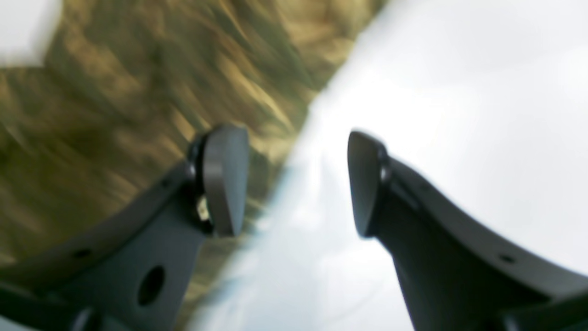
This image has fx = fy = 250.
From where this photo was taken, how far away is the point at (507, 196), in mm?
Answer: Approximately 269 mm
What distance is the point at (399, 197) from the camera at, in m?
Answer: Approximately 0.077 m
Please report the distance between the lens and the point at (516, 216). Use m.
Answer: Approximately 0.273 m
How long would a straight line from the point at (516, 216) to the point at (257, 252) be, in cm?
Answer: Approximately 28.5 cm
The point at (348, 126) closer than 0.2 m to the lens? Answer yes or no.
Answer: No
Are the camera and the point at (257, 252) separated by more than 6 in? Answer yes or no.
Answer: Yes
